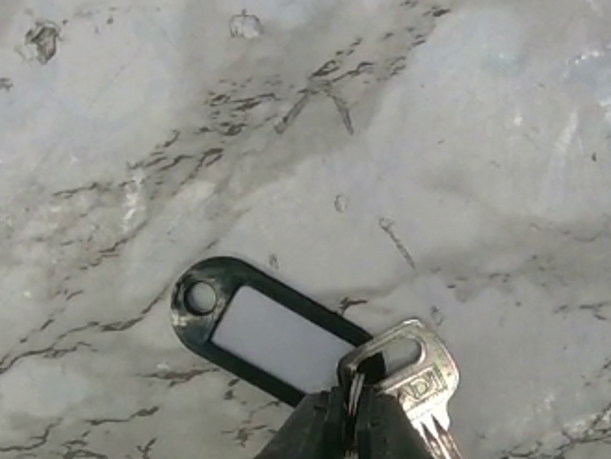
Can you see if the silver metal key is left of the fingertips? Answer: No
